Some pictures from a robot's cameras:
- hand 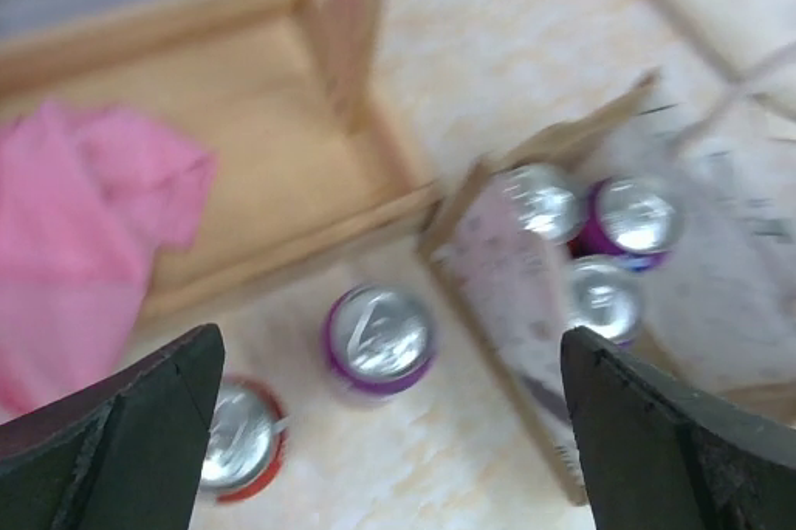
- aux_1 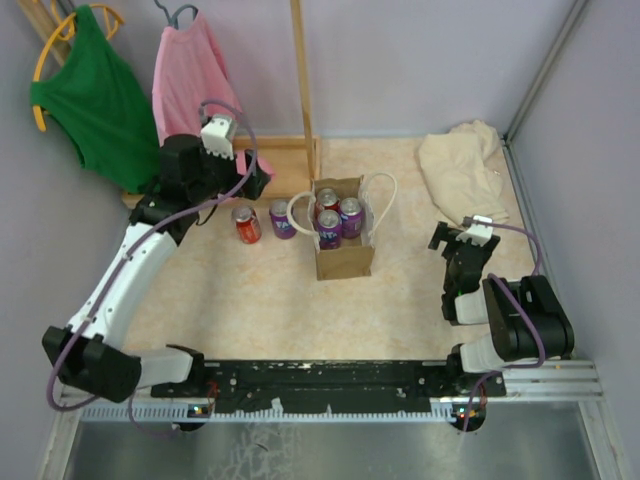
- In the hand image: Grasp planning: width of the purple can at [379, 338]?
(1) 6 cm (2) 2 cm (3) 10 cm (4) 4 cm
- (1) 6 cm
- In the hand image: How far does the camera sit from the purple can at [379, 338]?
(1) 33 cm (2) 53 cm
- (1) 33 cm
